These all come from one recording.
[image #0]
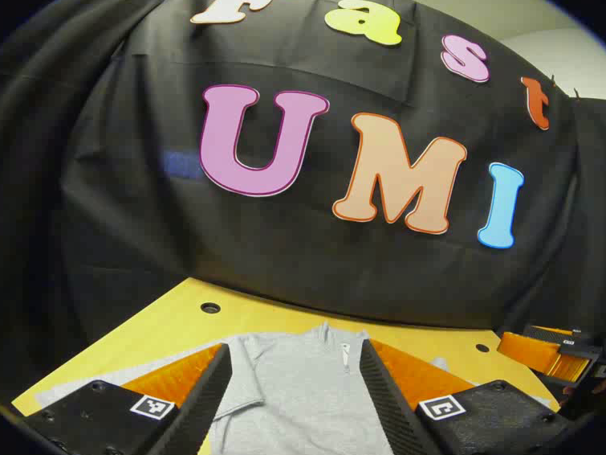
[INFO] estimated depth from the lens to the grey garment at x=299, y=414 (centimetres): 29.4
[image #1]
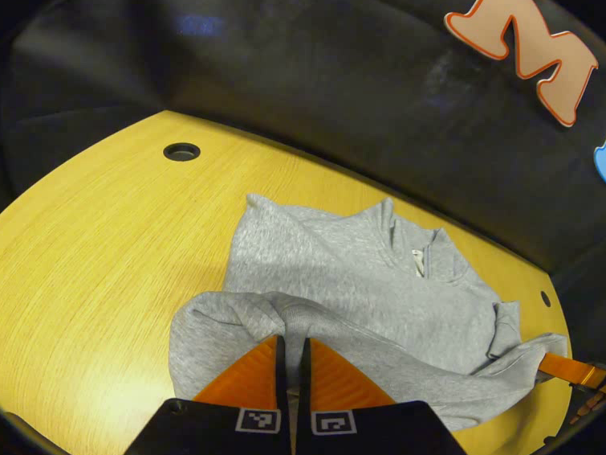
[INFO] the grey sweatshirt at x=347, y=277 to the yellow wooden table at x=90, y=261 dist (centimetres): 23.6
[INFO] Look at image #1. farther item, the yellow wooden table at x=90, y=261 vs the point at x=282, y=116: point at x=282, y=116
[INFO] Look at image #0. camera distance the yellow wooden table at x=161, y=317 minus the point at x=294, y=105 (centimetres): -7.7
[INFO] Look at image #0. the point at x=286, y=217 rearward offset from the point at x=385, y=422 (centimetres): 53.6
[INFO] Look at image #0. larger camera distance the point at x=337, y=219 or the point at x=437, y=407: point at x=337, y=219
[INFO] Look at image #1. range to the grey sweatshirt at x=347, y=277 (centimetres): 23.1
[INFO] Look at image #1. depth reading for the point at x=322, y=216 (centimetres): 30.2
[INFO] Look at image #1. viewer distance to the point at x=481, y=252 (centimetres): 39.6
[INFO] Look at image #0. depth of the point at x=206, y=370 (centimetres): 9.9
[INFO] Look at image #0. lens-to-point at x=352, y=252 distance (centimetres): 62.2
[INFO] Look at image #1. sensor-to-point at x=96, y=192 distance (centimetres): 22.1
